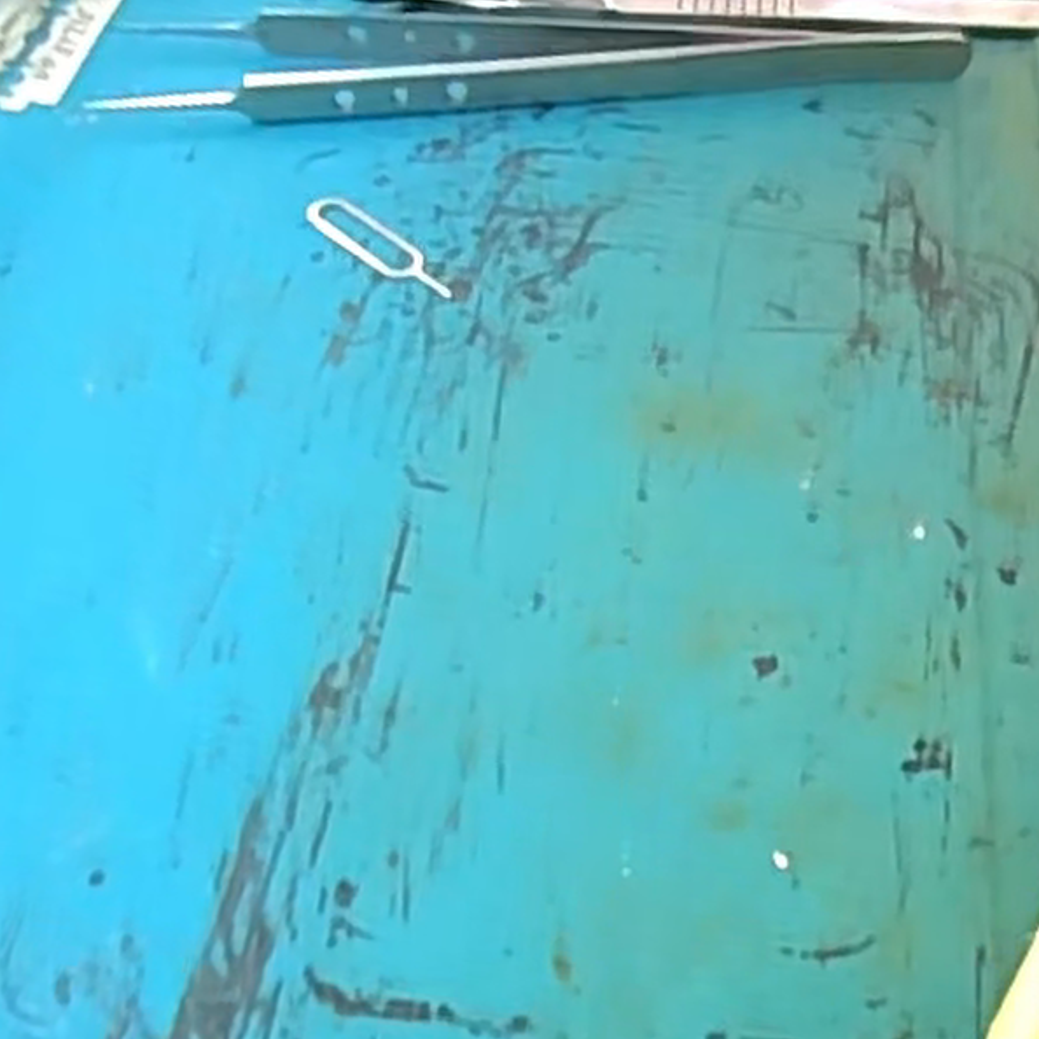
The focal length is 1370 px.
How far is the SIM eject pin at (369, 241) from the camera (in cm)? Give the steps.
Endpoints: (309, 203), (452, 298)
Physical size ~ 2.9 cm
Size in the image = sqrt((452 - 309)**2 + (298 - 203)**2) = 172 px
Depth = focal length * physical size / size in the image = 1370 * 2.9 / 172 = 23.1 cm
